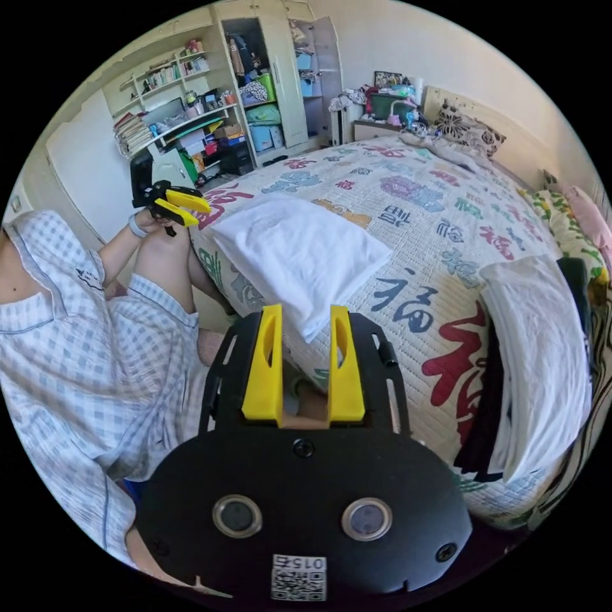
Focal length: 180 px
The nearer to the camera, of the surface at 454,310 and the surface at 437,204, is the surface at 454,310.
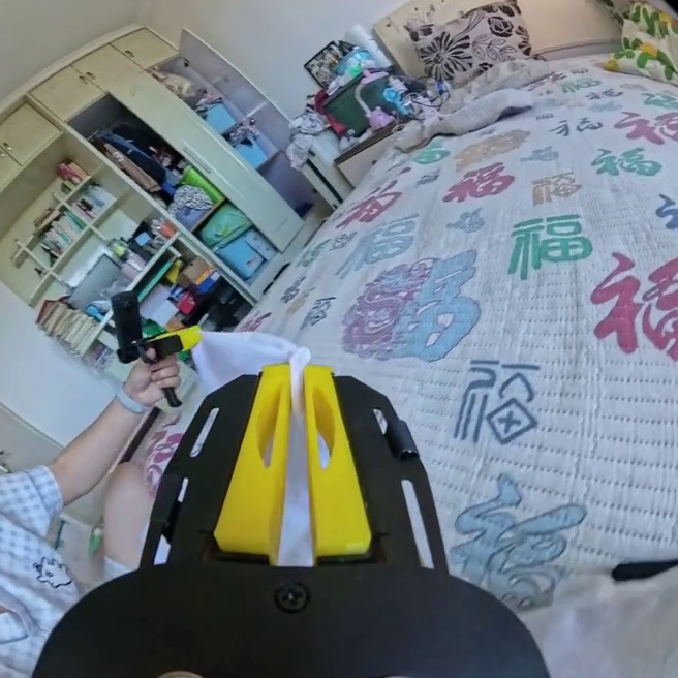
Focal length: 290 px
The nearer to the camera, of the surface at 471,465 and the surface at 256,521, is the surface at 256,521.
